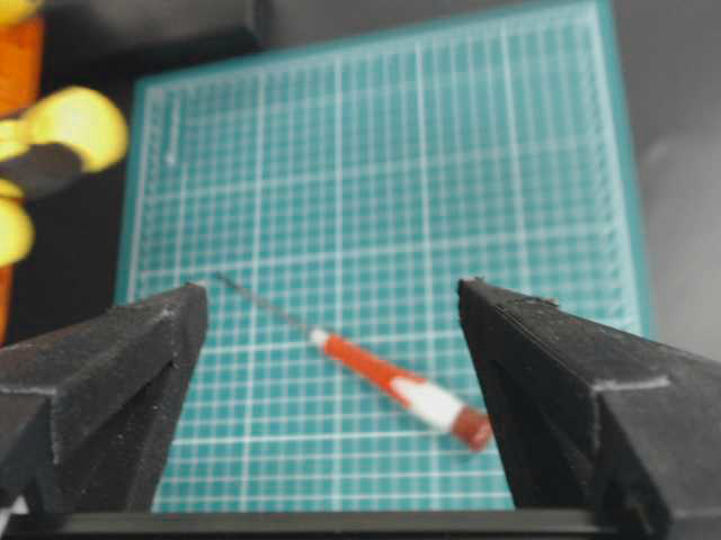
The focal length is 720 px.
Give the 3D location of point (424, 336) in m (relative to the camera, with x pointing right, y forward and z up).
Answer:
(0.041, 0.384, -0.038)

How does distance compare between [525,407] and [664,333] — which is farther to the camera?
[664,333]

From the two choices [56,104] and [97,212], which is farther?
[97,212]

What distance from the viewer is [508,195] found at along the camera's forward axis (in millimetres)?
399

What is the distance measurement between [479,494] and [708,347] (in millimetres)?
134

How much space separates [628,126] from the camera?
0.40m

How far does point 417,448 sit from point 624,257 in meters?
0.15

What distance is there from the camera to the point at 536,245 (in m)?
0.39

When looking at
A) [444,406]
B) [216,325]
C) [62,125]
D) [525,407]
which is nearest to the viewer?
[525,407]

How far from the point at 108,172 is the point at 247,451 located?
21.2 centimetres

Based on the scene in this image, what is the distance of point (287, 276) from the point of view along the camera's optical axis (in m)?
0.42

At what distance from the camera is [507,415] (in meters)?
0.13

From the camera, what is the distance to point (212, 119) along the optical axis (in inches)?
18.42

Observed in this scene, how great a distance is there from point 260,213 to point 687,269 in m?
0.24

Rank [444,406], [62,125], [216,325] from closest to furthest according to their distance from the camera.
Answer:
[62,125] < [444,406] < [216,325]

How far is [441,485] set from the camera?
35.7cm

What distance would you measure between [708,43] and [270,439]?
12.98 inches

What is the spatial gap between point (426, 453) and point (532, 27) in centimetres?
25.9

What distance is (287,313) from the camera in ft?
1.34

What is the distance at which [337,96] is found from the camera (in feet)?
1.48

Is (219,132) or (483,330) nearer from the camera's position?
(483,330)

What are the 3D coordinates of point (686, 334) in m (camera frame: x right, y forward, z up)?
(0.168, 0.355, -0.034)

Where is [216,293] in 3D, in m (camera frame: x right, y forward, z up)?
(-0.077, 0.425, -0.016)
